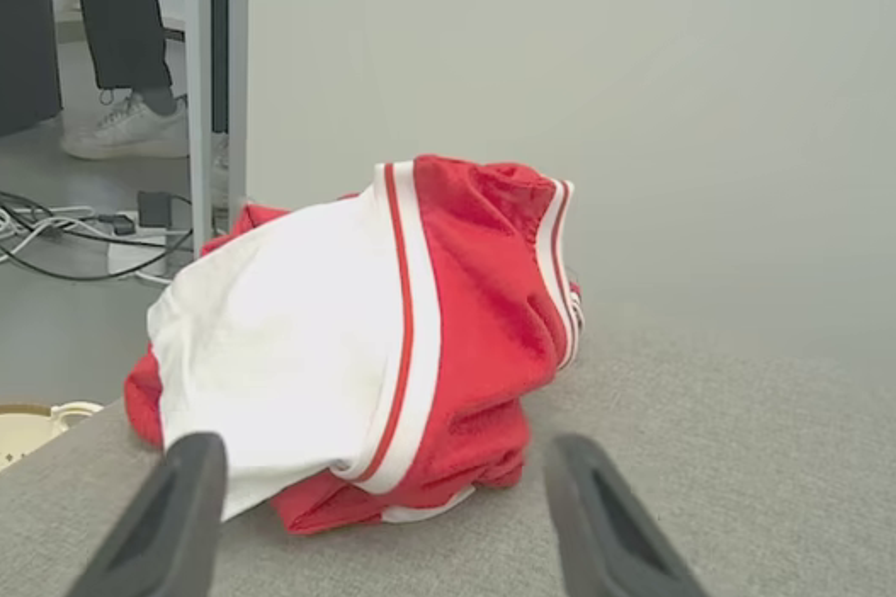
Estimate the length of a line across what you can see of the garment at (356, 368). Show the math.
True span ~ 12.8 cm
Edge pixels: (335, 199), (376, 524)
Span in pixels = sqrt((376 - 335)**2 + (524 - 199)**2) = 328 px
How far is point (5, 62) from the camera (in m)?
1.934
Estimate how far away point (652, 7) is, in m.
0.737
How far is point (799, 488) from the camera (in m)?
0.349
